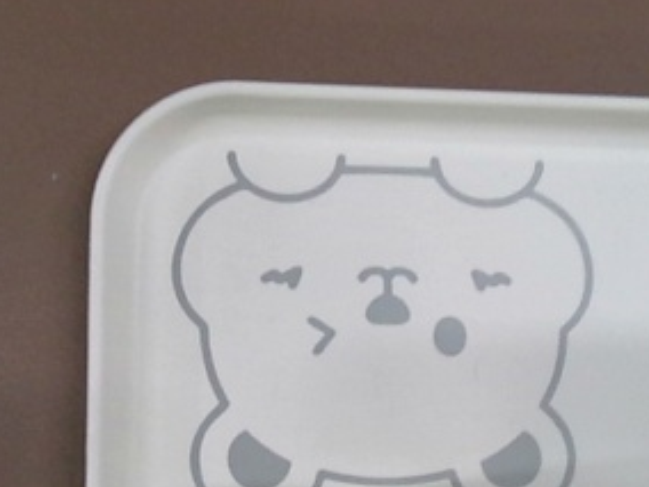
depth from camera for the surface at [55, 366]
I need it in centimeters. Answer: 21.0 centimeters
Depth to the surface at [417, 485], please. I need it in centimeters. Answer: 21.0 centimeters
If I'm looking through this camera, how far away is the surface at [366, 14], in centimeters? Answer: 23.0 centimeters
What's the straight distance from the surface at [364, 465] over to the surface at [366, 14], in centimeters? Answer: 11.2 centimeters
What's the z-distance of the surface at [341, 435] from the camera, in centimeters? Answer: 21.0 centimeters
Estimate the distance from the camera to the surface at [215, 197]. I need it in centimeters. Answer: 21.6 centimeters
Give me the depth of the surface at [364, 465]. I need it in centimeters. Answer: 21.0 centimeters
